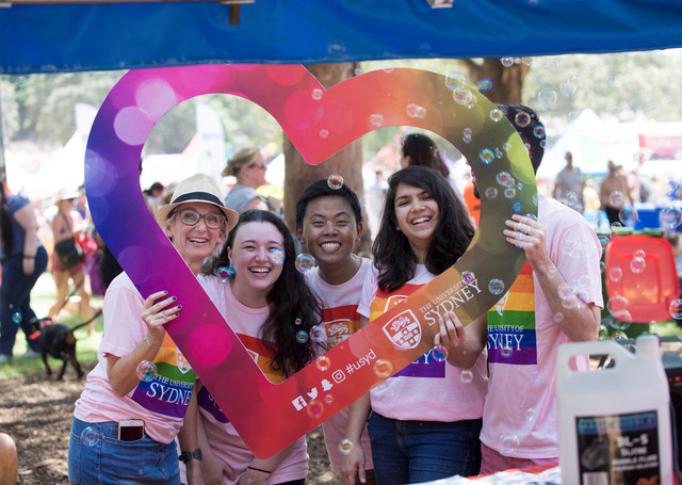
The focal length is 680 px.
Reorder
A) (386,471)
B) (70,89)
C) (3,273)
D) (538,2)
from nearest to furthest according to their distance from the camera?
(538,2) → (386,471) → (3,273) → (70,89)

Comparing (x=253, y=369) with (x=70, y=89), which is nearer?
(x=253, y=369)

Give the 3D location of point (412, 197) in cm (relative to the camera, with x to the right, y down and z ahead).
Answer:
(29, -18, 270)

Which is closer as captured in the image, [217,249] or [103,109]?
[103,109]

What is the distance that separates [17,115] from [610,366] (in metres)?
54.8

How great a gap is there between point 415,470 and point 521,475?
587 mm

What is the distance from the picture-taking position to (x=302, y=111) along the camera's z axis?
98.5 inches

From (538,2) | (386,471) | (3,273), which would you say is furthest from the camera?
(3,273)

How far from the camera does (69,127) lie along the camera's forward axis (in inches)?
1999

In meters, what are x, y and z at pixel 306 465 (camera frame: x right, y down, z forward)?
(-0.15, 0.94, 2.86)

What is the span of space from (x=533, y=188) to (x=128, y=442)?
67.2 inches

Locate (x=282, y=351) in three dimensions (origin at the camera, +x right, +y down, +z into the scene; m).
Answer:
(-0.23, 0.43, 2.70)

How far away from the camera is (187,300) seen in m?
2.47

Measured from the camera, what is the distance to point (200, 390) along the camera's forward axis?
2.79 metres

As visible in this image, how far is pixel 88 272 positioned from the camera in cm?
1138

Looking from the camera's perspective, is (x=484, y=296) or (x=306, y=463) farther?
(x=306, y=463)

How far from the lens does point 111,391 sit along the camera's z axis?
2.49m

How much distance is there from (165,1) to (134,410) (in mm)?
1417

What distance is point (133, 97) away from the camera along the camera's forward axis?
2.44 m

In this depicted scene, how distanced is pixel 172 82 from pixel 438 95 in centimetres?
97

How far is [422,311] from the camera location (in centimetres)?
249

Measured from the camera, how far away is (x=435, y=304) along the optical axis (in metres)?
2.48

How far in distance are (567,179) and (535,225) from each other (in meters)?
8.46
